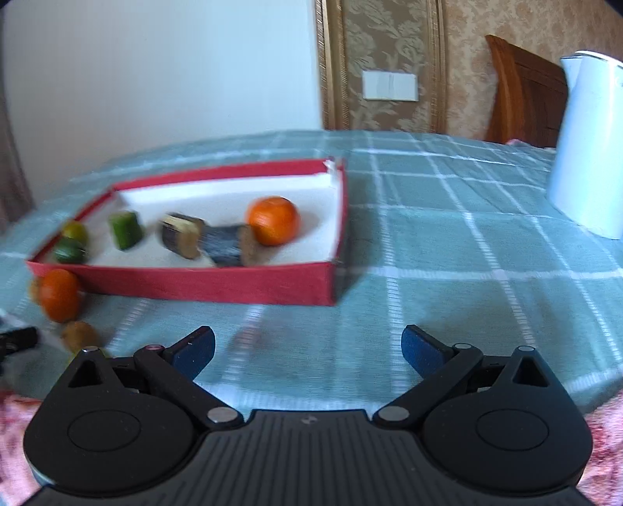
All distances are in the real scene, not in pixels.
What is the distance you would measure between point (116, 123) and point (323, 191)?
88.4 cm

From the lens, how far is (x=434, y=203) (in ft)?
0.946

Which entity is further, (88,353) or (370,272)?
(370,272)

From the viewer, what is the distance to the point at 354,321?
6.72 inches

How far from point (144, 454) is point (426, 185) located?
0.364 metres

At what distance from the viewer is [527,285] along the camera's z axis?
0.178m

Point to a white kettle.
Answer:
[588,144]

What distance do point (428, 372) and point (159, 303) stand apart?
179mm

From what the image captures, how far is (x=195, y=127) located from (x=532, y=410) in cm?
98.2

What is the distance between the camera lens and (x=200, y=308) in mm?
186

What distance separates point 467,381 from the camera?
74 mm

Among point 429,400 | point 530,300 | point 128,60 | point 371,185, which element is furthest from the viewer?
point 128,60

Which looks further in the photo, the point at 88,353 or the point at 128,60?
the point at 128,60

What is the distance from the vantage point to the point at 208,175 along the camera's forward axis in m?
0.326

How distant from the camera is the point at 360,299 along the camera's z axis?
0.607ft

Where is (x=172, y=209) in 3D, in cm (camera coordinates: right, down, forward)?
(-16.0, -5.9, 31.2)

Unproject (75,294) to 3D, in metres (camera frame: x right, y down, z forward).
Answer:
(-0.183, 0.027, 0.173)

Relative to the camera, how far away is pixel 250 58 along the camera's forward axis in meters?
0.713

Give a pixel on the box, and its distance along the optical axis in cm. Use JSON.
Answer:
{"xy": [214, 282], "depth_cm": 17.3}
